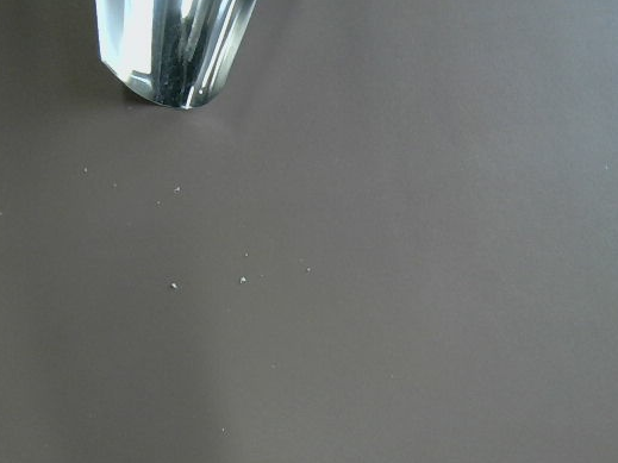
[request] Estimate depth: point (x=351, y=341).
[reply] Around 0.317 m.
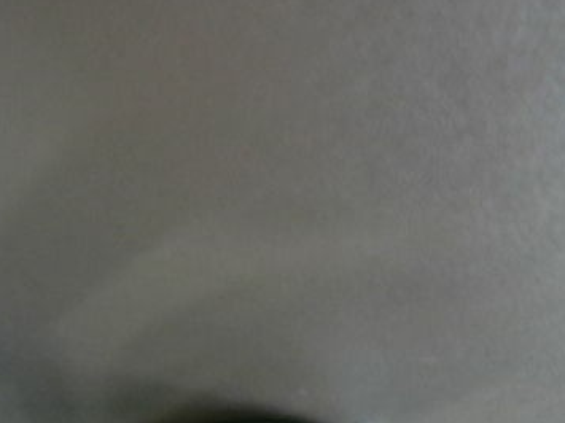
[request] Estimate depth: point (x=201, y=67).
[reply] Around 0.071 m.
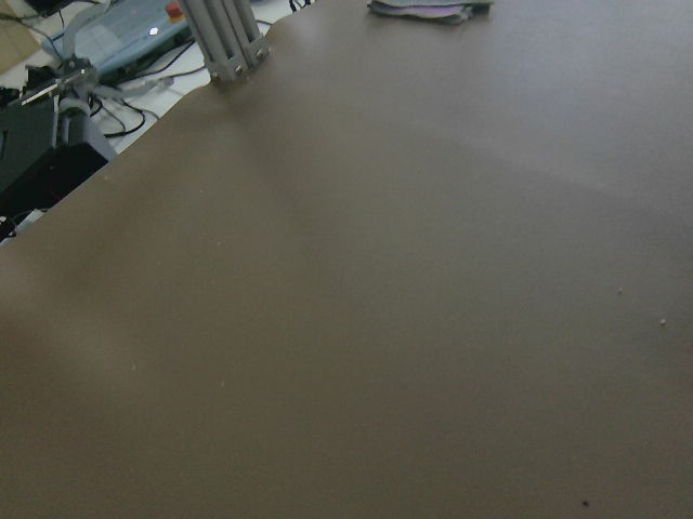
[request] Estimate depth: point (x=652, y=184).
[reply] Around 0.376 m.
